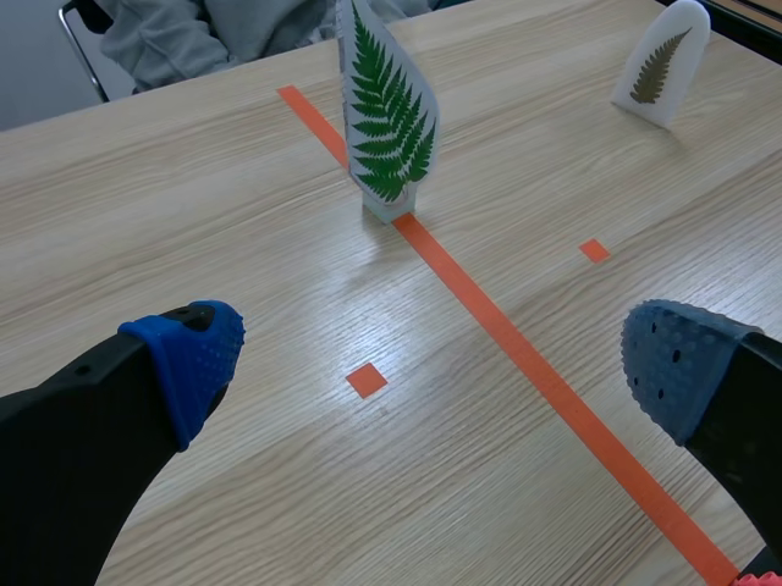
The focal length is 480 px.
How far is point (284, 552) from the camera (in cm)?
24.8
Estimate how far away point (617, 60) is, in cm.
51.0
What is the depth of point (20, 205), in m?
0.371
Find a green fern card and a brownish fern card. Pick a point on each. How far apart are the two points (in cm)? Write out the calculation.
Green fern card: pixel (386, 117), depth ≈ 29.7 cm
Brownish fern card: pixel (659, 62), depth ≈ 41.8 cm
Gap in the image plane ≈ 25.6 cm
Depth gap = 41.8 − 29.7 = 12.1 cm
Total distance = √(gap in the image plane² + depth gap²) = √(25.6² + 12.1²) = 28.3 cm
